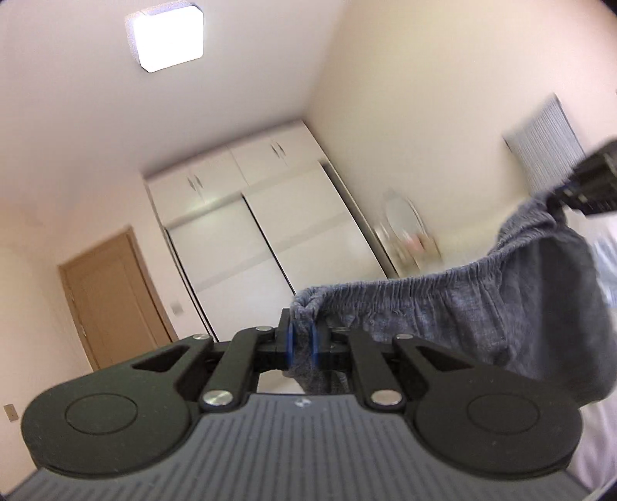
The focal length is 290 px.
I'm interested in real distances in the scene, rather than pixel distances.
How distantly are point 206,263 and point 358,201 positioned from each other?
159.6 cm

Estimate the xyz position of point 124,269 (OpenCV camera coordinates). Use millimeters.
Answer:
(-1624, 197, 2228)

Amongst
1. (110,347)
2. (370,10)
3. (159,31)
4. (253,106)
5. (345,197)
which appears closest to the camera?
(159,31)

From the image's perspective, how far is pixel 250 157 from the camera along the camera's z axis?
276.0 cm

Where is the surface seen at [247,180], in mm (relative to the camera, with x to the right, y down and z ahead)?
(-548, -645, 2691)

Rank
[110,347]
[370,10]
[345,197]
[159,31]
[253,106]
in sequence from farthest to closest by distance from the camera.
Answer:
[345,197] > [253,106] > [110,347] > [370,10] > [159,31]

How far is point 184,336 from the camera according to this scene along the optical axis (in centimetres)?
221.0

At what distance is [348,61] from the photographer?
6.763 feet

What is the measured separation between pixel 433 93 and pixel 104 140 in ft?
8.262

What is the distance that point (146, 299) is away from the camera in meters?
2.213

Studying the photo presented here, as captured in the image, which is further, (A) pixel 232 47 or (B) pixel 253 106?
(B) pixel 253 106

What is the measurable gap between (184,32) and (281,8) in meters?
0.776

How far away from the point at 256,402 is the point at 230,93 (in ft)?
8.560

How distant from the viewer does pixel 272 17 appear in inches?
62.66

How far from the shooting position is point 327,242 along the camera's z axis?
268.0 centimetres

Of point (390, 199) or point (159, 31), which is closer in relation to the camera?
point (159, 31)

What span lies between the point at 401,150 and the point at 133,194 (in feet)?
7.986

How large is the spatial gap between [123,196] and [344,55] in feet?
7.947

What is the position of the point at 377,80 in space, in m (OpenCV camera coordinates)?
(0.569, -1.295, 1.897)

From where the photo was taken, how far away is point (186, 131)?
2.339m

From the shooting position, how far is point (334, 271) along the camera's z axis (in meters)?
2.621

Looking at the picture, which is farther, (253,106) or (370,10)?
(253,106)

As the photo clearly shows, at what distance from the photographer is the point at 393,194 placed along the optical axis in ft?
7.660
